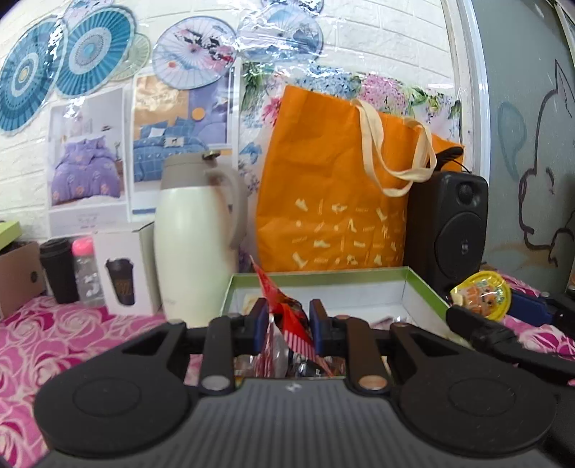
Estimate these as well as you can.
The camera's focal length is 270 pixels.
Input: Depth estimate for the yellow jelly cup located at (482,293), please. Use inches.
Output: Roughly 5.5in from the viewpoint.
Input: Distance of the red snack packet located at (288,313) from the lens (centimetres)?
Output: I'd say 14.0cm.
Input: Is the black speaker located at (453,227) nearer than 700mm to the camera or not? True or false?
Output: True.
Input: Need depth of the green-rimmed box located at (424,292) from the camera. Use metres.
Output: The camera is 0.343m from the green-rimmed box located at (424,292).
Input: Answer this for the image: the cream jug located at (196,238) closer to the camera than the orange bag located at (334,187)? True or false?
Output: True.
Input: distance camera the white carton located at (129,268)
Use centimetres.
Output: Its depth is about 35.5cm.
